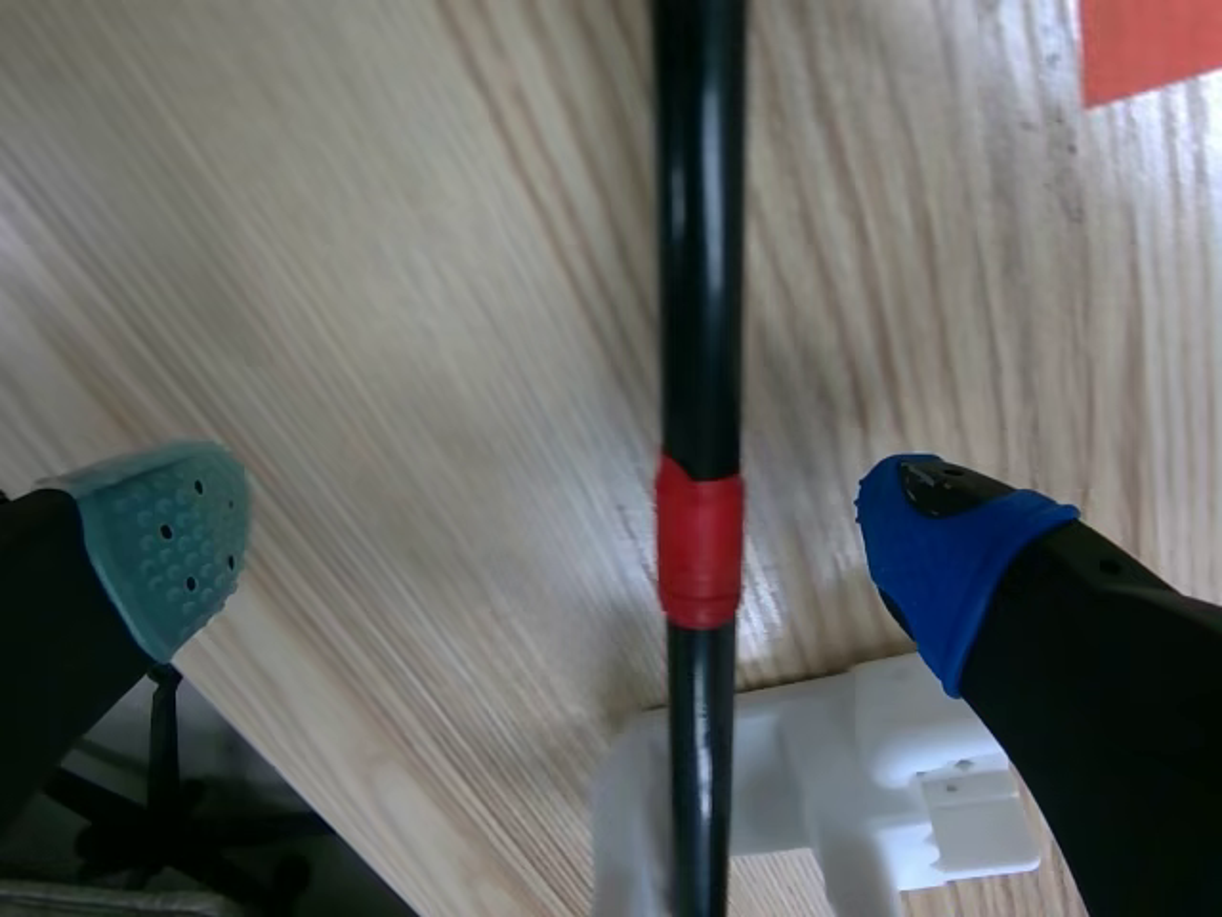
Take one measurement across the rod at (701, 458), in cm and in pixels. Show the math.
Physical span ≈ 1.2 cm
Edge pixels: (661, 458), (739, 458)
Span in pixels = 739 - 661 = 78 px
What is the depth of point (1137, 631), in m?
0.065
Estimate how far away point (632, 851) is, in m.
0.154
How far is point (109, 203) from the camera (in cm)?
12.0
